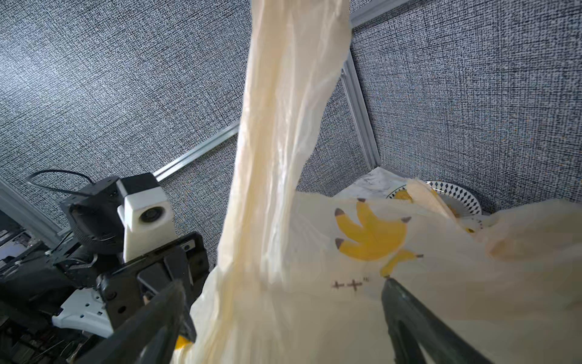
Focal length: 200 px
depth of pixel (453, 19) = 0.378 metres
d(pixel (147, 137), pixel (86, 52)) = 0.228 metres
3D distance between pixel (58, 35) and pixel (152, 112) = 0.243 metres
